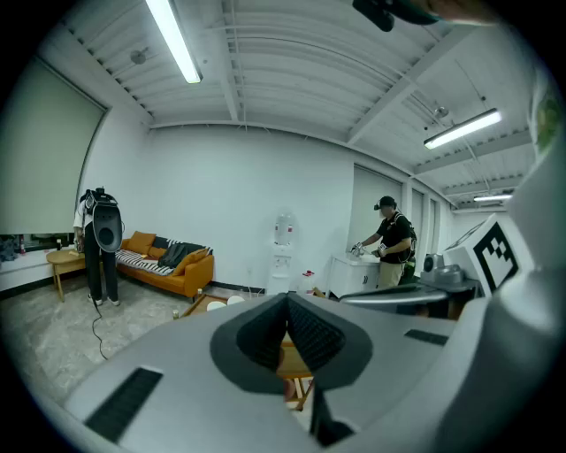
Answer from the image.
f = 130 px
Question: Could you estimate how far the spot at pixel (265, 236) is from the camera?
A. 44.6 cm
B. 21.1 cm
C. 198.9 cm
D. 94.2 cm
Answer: C.

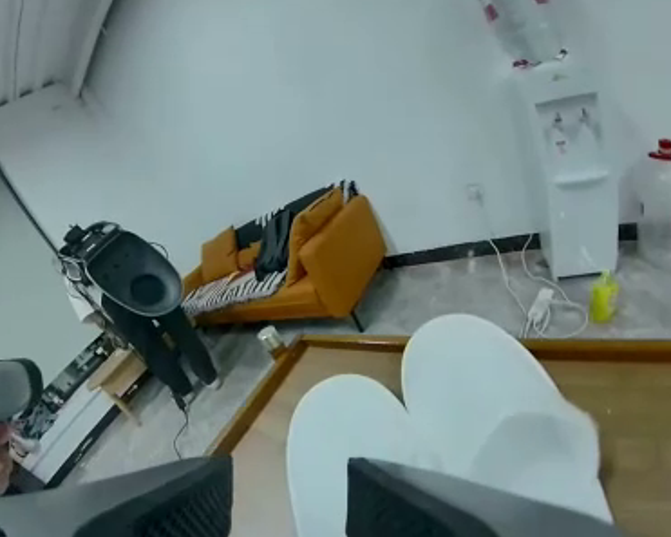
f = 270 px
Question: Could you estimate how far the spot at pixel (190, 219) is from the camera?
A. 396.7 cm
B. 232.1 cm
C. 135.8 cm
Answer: B.

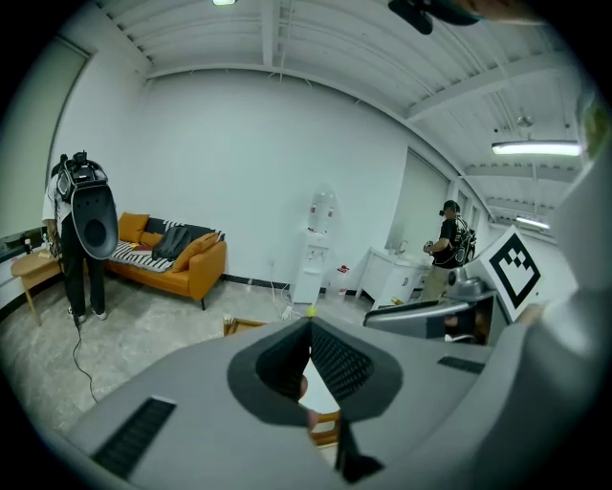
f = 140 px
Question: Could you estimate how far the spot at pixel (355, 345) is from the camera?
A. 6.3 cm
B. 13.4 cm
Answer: A.

